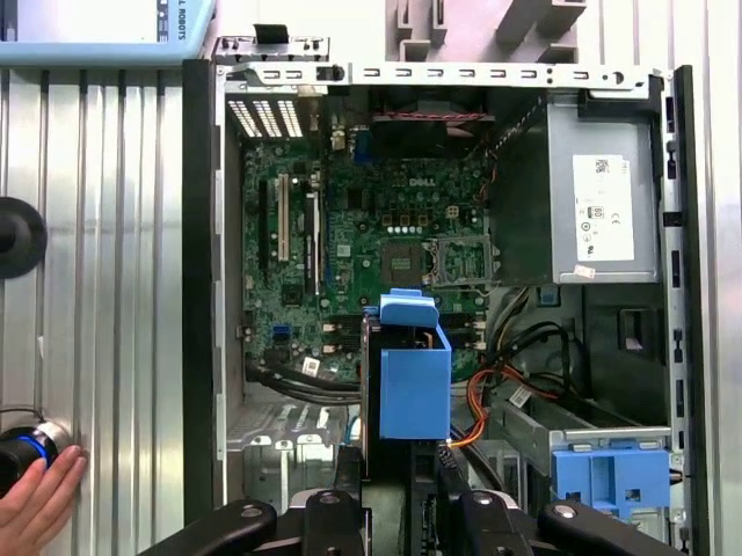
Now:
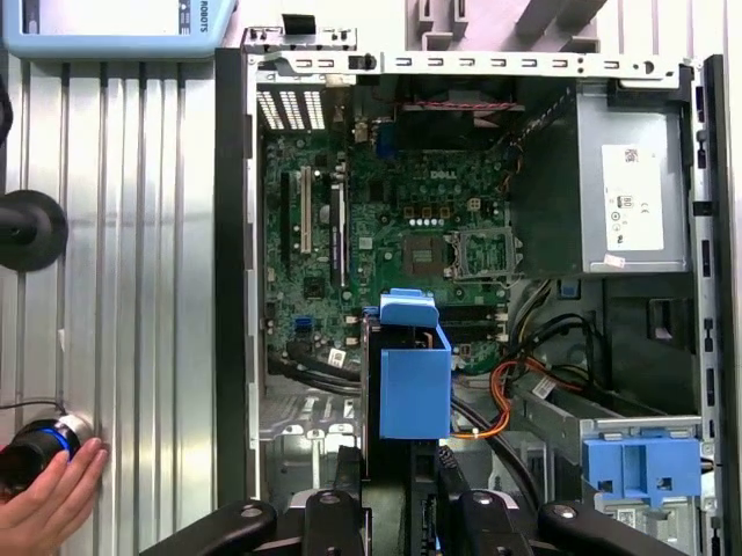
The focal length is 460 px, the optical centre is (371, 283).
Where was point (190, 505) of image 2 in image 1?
[168, 514]
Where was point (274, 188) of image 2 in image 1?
[252, 195]
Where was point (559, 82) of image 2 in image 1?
[529, 93]
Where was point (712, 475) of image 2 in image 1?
[681, 486]
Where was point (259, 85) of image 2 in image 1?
[229, 95]
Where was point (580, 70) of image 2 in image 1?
[549, 80]
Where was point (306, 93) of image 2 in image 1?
[279, 102]
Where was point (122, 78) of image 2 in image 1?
[101, 85]
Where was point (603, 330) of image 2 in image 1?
[583, 338]
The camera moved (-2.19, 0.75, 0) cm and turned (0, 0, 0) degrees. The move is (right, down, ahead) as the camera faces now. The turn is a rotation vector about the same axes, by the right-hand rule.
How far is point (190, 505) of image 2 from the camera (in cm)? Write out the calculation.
Same point in image 1: (168, 514)
Lens distortion: small
Corrected for the turn = (168, 514) rotated by (0, 0, 0) degrees = (168, 514)
Parallax in x = 168 - 190 = -22 px
Pixels from centre = 168 - 371 = -203 px
Depth = (focal length × move right - pixels from centre × move ahead) / parallax = (460 × (-2.19) - (-203) × 0) / (-22) = (-1007.4 - 0) / (-22) = -1007.4 / (-22) = 45.8 cm
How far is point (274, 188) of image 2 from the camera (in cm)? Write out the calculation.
Same point in image 1: (252, 195)
Lens distortion: small
Corrected for the turn = (252, 195) rotated by (0, 0, 0) degrees = (252, 195)
Parallax in x = 252 - 274 = -22 px
Pixels from centre = 252 - 371 = -119 px
Depth = (focal length × move right - pixels from centre × move ahead) / parallax = (460 × (-2.19) - (-119) × 0) / (-22) = (-1007.4 - 0) / (-22) = -1007.4 / (-22) = 45.8 cm
